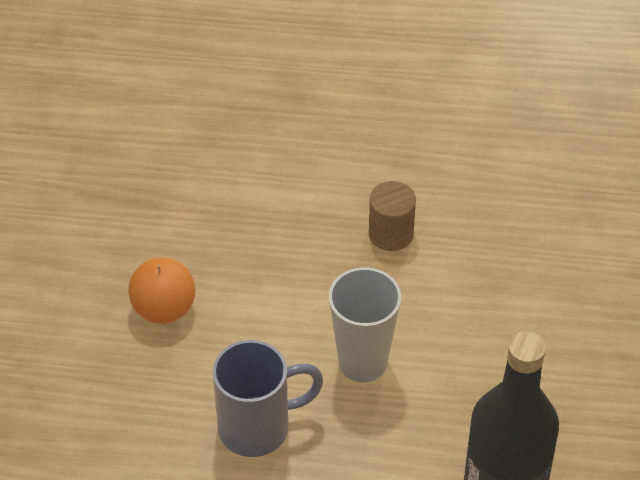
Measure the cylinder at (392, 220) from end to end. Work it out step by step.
True size ≈ 7.4 cm
Edges: (392, 181), (392, 250)
Size in the image = 250 − 181 = 69 px
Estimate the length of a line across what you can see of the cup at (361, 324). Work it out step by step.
True size ≈ 6.0 cm
Edges: (333, 324), (395, 324)
Size in the image = 395 − 333 = 62 px
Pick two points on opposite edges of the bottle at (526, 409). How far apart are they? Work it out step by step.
True size ≈ 6.8 cm
Edges: (477, 403), (556, 413)
Size in the image = √((556 − 477)² + (413 − 403)²) = 80 px
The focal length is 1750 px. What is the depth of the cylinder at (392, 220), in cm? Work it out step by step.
Distance from the camera = focal length × true size ÷ size in the image = 1750 × 7.4 ÷ 69 = 187.7 cm
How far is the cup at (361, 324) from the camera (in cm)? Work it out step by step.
Distance from the camera = focal length × true size ÷ size in the image = 1750 × 6.0 ÷ 62 = 169.4 cm
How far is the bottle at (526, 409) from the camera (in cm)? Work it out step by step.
Distance from the camera = focal length × true size ÷ size in the image = 1750 × 6.8 ÷ 80 = 148.8 cm
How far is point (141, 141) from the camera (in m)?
1.962
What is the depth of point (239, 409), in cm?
164.3
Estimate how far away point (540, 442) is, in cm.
148.8
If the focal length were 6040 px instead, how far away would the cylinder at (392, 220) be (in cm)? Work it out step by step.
Distance from the camera = focal length × true size ÷ size in the image = 6040 × 7.4 ÷ 69 = 647.8 cm
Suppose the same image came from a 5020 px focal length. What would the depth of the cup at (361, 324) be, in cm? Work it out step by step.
Distance from the camera = focal length × true size ÷ size in the image = 5020 × 6.0 ÷ 62 = 485.8 cm
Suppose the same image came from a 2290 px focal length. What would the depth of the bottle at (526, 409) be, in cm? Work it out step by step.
Distance from the camera = focal length × true size ÷ size in the image = 2290 × 6.8 ÷ 80 = 194.7 cm
